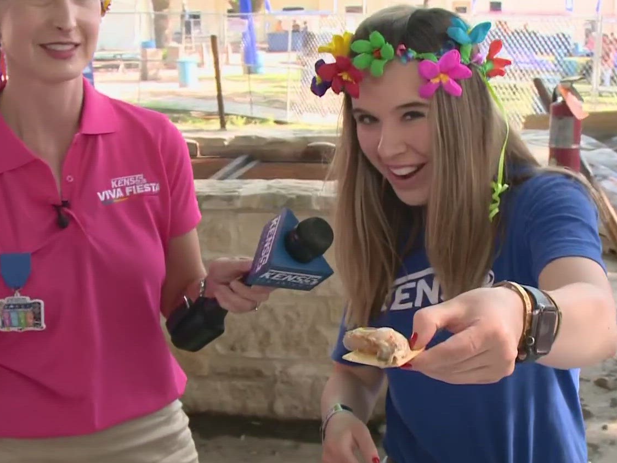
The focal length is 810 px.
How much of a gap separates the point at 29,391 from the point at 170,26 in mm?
22406

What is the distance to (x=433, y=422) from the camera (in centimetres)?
158

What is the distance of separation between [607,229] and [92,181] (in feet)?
10.9

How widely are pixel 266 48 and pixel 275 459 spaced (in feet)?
60.5

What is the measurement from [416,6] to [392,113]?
26 cm

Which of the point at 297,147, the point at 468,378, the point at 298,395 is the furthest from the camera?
the point at 297,147

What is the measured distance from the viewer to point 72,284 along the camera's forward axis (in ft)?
5.32

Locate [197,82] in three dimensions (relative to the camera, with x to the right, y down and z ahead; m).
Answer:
(-2.66, -3.58, 19.68)

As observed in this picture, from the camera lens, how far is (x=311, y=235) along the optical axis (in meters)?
1.53

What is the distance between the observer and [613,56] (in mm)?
12279

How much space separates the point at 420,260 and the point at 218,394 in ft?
8.27

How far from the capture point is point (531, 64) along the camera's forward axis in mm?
13112

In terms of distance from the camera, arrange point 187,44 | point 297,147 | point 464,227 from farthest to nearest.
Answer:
point 187,44 > point 297,147 > point 464,227

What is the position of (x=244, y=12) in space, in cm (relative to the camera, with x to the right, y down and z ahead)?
(-116, -397, 1485)

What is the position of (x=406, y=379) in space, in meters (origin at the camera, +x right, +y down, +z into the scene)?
(0.20, 0.29, 1.61)

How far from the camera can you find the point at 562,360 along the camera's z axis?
4.05ft

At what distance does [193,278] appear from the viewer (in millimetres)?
1909

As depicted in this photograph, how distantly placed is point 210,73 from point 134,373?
2134cm

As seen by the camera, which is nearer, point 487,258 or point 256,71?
point 487,258

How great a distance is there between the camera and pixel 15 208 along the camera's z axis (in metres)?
1.60

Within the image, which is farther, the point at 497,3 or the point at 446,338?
the point at 497,3

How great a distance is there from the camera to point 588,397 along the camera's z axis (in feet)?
14.2

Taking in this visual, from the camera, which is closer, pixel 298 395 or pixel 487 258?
pixel 487 258
